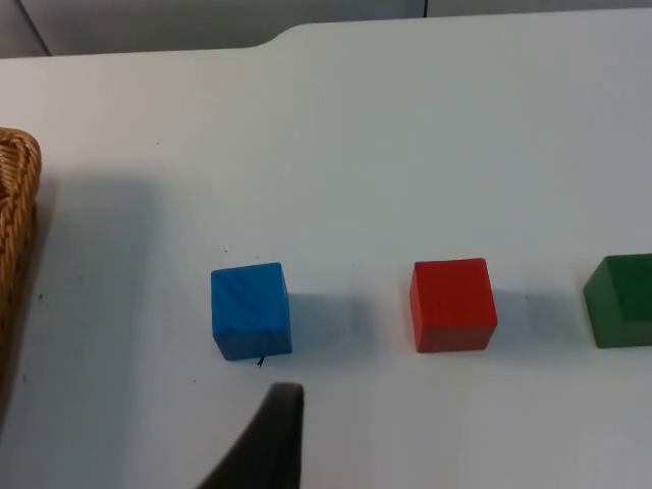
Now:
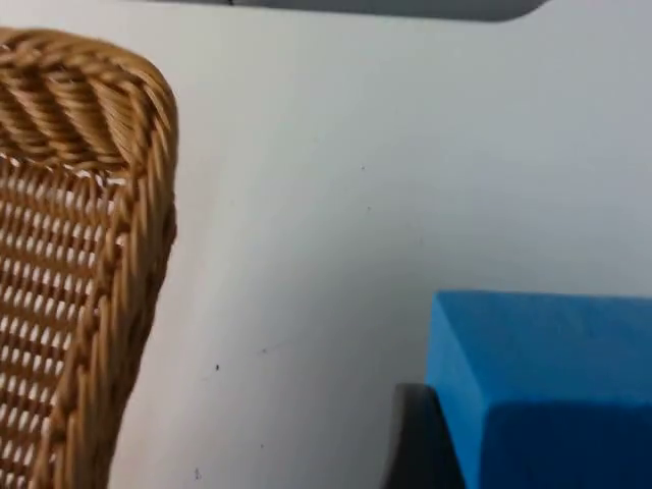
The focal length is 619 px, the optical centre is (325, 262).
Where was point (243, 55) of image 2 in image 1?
[55, 80]
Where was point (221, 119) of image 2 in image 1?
[38, 123]
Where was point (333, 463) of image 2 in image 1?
[139, 347]
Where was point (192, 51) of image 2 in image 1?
[13, 82]
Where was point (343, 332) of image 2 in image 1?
[143, 254]
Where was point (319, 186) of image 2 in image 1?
[119, 159]
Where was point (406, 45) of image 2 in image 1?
[180, 62]
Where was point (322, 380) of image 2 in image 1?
[127, 290]
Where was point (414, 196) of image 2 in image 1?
[192, 156]
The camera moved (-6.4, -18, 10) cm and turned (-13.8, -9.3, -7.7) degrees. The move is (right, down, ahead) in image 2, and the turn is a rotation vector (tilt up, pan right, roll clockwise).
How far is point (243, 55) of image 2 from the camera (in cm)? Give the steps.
Same point in image 1: (55, 80)
Lens distortion: small
Corrected for the turn = (55, 80) rotated by (13.8, 9.3, 7.7) degrees = (183, -113)
Disparity in y = -113 - 55 = -168 px
Pixels from centre = -113 - 262 = -375 px
Depth = (focal length × move down - pixels from centre × move ahead) / disparity = (619 × (-18) - (-375) × 10) / (-168) = (-11142 - (-3750)) / (-168) = -7392 / (-168) = 44.0 cm
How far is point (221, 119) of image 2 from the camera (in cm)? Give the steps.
Same point in image 1: (38, 123)
Lens distortion: small
Corrected for the turn = (38, 123) rotated by (13.8, 9.3, 7.7) degrees = (164, -65)
Disparity in y = -65 - 119 = -184 px
Pixels from centre = -65 - 262 = -327 px
Depth = (focal length × move down - pixels from centre × move ahead) / disparity = (619 × (-18) - (-327) × 10) / (-184) = (-11142 - (-3270)) / (-184) = -7872 / (-184) = 42.8 cm
